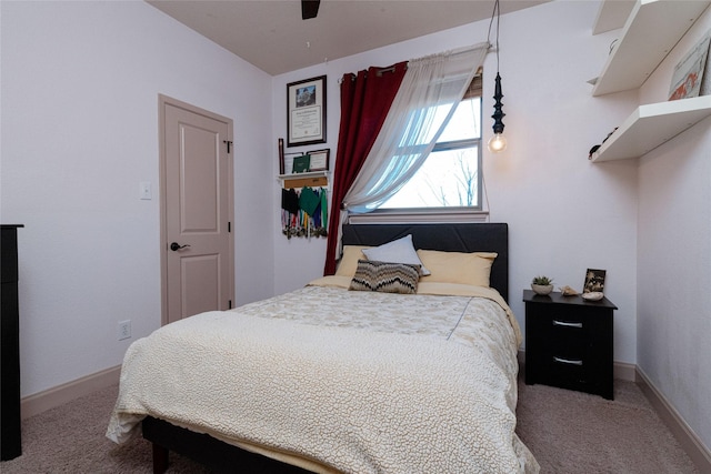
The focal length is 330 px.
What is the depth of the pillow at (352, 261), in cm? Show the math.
Edge pixels: (357, 245), (346, 276)
True size ≈ 28.0 cm
Size in pixels = sqrt((357 - 346)^2 + (276 - 245)^2) = 33 px
Depth = focal length * true size / size in pixels = 330 * 28.0 / 33 = 280.0 cm
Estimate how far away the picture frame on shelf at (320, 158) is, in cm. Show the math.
Edge pixels: (318, 149), (318, 171)
True size ≈ 22.1 cm
Size in pixels = 171 - 149 = 22 px
Depth = focal length * true size / size in pixels = 330 * 22.1 / 22 = 331.5 cm
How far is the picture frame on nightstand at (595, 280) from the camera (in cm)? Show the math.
Edge pixels: (593, 268), (593, 292)
True size ≈ 16.8 cm
Size in pixels = 292 - 268 = 24 px
Depth = focal length * true size / size in pixels = 330 * 16.8 / 24 = 231.0 cm
